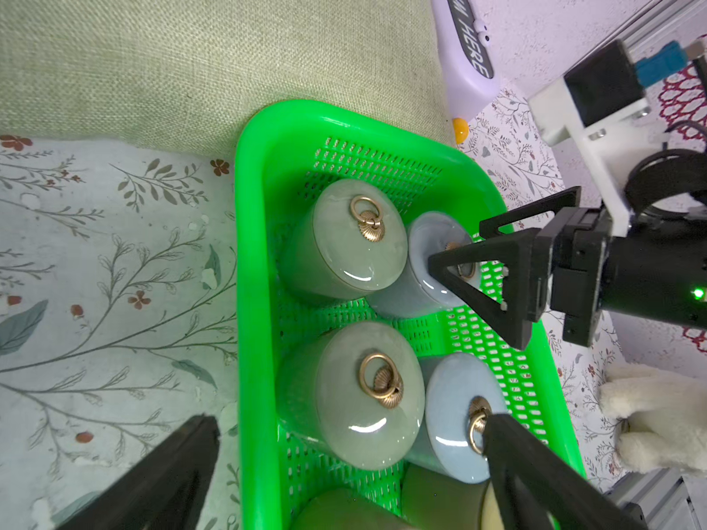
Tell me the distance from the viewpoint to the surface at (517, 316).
~6.7 in

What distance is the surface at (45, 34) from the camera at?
~5.2 in

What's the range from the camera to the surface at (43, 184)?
~7.9 in

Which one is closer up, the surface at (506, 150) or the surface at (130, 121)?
the surface at (130, 121)

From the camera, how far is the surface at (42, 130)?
~6.1 in

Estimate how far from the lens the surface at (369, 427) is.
~6.2 in

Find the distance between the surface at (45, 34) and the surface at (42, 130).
~1.8 in

